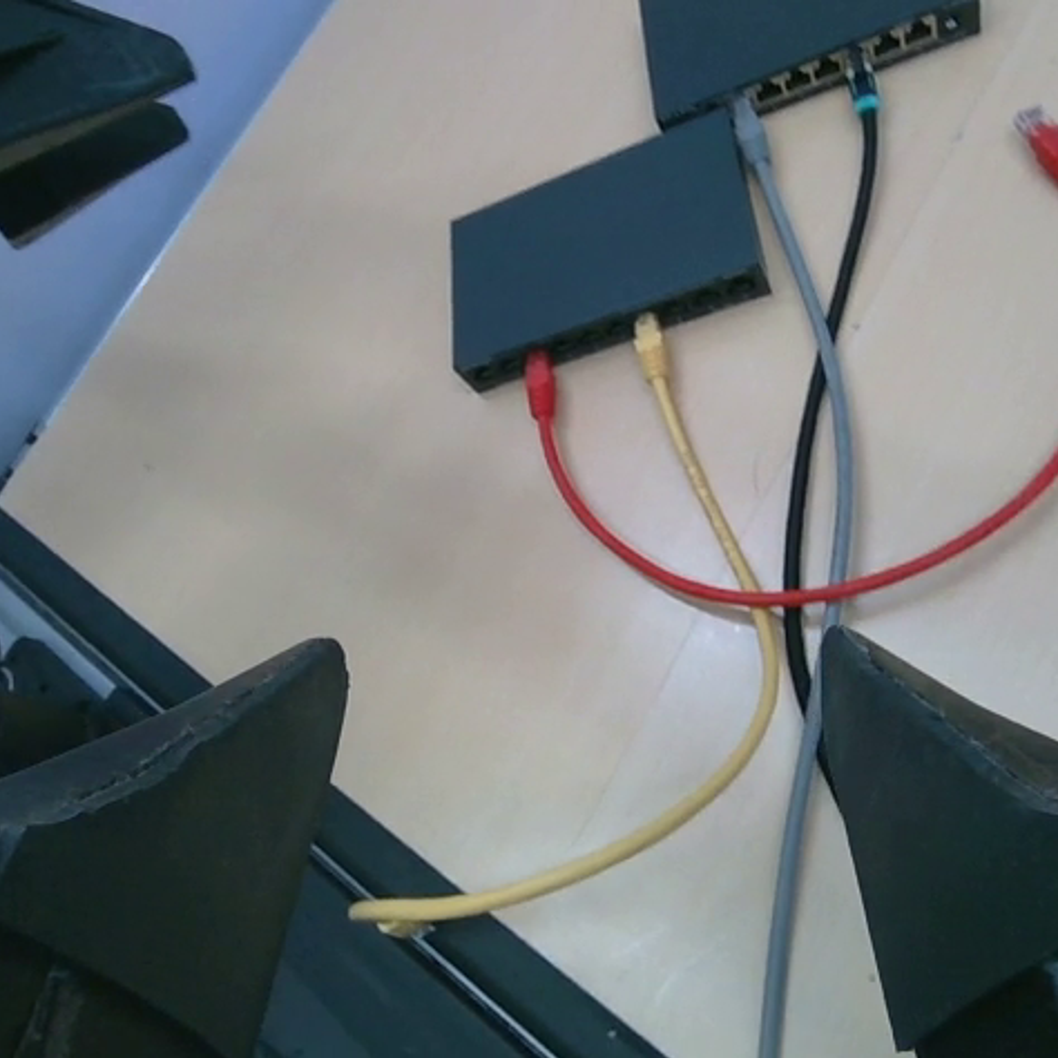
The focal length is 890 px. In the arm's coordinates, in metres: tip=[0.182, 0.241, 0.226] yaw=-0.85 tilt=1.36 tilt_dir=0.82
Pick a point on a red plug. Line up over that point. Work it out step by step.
Red plug: at (1056, 150)
Going straight down, the gripper lands at: (830, 827)
Gap right in the image: about 0.130 m
Gap up in the image: about 0.259 m
Image right, in the arm's axes = (cos(yaw), sin(yaw)) = (cos(-0.85), sin(-0.85)) = (0.660, -0.751)
Image up, in the arm's axes = (-sin(yaw), cos(yaw)) = (0.751, 0.660)
Move = gap right * image right + gap up * image up = 0.130 * (0.660, -0.751) + 0.259 * (0.751, 0.660) = (0.280, 0.073) m
New position = tip + move = (0.182, 0.241) + (0.280, 0.073) = (0.462, 0.314) m
Length of the move = sqrt(0.280^2 + 0.073^2) = 0.289 m
Lined up before the move (within 0.02 m)? 0.289 >= 0.02, so no
